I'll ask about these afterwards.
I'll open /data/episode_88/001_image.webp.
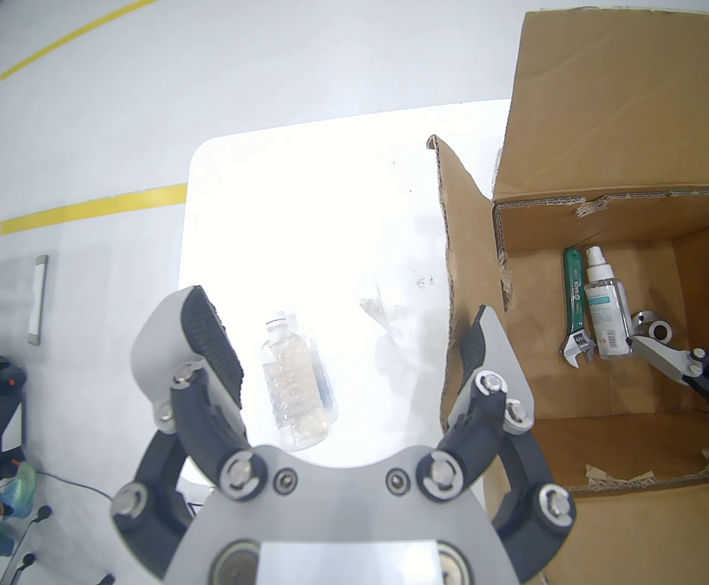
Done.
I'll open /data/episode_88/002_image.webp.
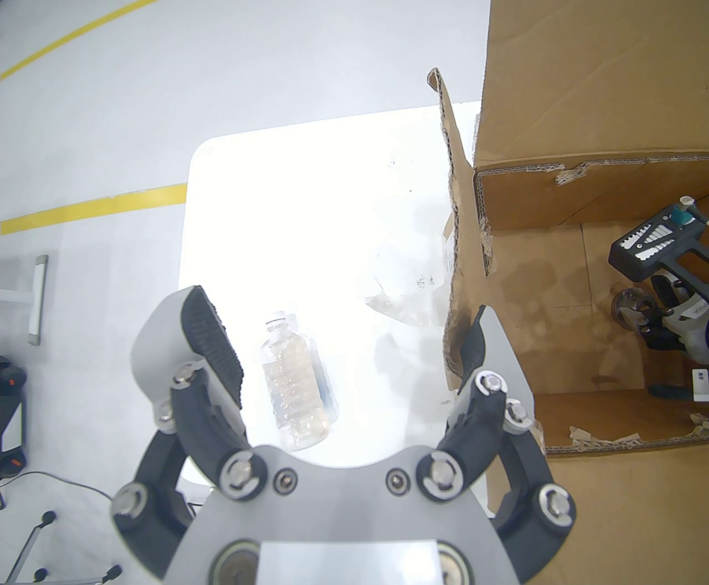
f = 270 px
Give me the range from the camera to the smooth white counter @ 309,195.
about 16.8 inches

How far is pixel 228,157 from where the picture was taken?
about 18.3 inches

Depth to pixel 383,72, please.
about 43.2 inches

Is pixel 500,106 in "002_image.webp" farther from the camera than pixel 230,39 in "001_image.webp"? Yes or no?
no

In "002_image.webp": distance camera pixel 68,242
about 52.1 inches

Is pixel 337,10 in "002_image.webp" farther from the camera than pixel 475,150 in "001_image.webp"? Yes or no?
yes

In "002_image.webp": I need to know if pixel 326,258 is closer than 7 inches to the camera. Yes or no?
no

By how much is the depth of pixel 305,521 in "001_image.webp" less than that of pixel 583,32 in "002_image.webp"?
3.9 inches

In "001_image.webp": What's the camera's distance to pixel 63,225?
about 53.0 inches

